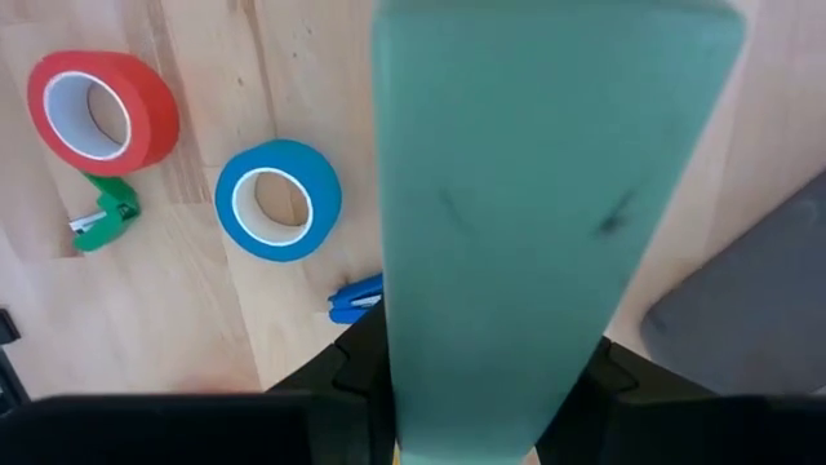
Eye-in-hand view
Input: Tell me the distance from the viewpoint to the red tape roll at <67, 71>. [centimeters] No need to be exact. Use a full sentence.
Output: The red tape roll at <67, 71> lies at roughly 19 centimeters from the camera.
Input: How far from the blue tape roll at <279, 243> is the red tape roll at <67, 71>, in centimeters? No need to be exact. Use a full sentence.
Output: The estimated distance from the blue tape roll at <279, 243> to the red tape roll at <67, 71> is 12 centimeters.
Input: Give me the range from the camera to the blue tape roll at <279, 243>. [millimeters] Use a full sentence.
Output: The blue tape roll at <279, 243> appears at a camera distance of 220 millimeters.
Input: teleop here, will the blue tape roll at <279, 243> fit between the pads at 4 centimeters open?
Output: nope
